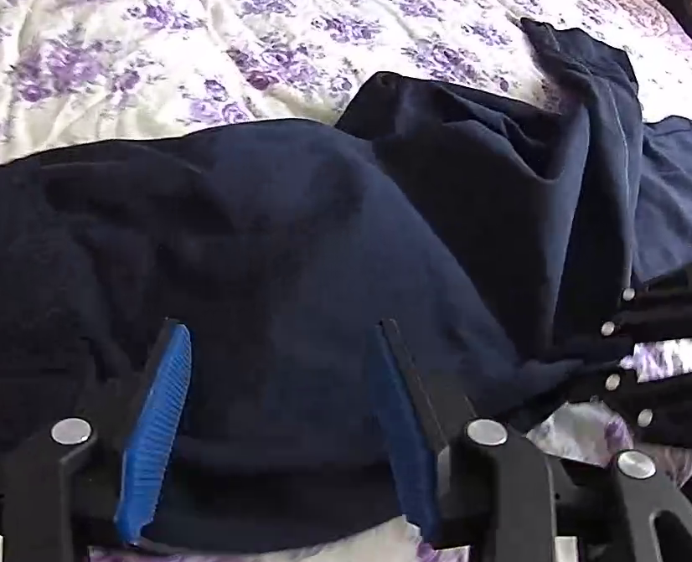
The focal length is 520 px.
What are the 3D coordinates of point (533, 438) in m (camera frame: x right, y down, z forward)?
(0.098, 0.083, 0.248)

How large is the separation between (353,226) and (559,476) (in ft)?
0.559

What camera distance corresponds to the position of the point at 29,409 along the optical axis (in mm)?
151

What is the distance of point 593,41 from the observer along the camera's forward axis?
1.772ft

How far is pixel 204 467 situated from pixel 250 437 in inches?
0.82

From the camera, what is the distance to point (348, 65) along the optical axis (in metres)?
0.377

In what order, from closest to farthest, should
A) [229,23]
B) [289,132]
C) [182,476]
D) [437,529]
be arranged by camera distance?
1. [437,529]
2. [182,476]
3. [289,132]
4. [229,23]

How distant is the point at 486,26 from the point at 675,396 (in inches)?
16.72

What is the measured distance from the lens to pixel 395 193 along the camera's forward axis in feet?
0.855

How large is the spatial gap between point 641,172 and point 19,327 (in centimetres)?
46.0

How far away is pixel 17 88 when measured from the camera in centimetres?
25.6

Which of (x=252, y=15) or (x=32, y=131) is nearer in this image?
(x=32, y=131)

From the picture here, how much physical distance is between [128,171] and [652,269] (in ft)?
1.165

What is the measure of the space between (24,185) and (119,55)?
15.7 centimetres

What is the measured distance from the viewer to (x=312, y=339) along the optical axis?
0.677ft

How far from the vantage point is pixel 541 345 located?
271mm

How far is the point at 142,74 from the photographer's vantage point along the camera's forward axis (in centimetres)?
28.7

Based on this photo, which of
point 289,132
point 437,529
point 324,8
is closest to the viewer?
point 437,529

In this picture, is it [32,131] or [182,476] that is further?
[32,131]

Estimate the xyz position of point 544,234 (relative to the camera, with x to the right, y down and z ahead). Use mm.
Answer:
(114, -24, 279)

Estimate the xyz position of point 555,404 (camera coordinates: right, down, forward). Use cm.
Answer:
(10.8, 6.5, 24.4)

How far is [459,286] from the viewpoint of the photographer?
0.853ft

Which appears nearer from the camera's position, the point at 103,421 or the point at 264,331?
the point at 103,421
